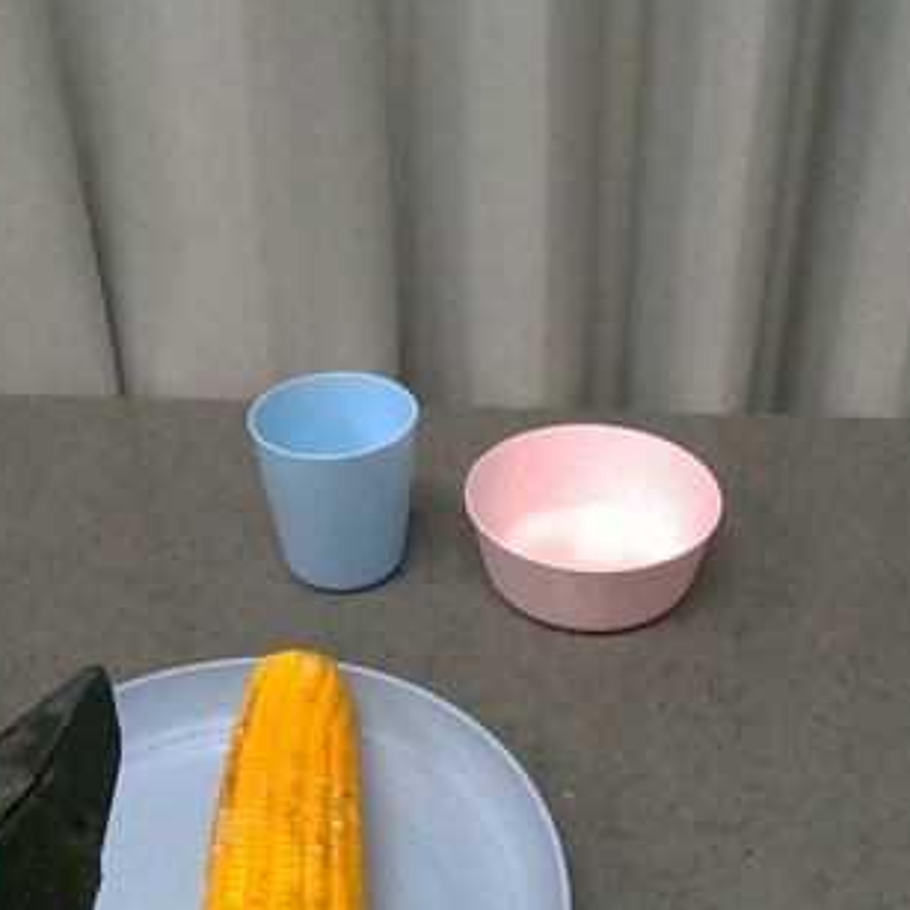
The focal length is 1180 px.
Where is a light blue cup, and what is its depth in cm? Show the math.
Location: (318, 499)
Opposite edges: (333, 374), (333, 588)
Size in pixels = 588 − 374 = 214 px
Physical size ≈ 10.5 cm
Depth = focal length × physical size / size in pixels = 1180 × 10.5 / 214 = 57.9 cm
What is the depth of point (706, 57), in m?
0.631
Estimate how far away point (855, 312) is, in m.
0.693
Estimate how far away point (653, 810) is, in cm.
44.7
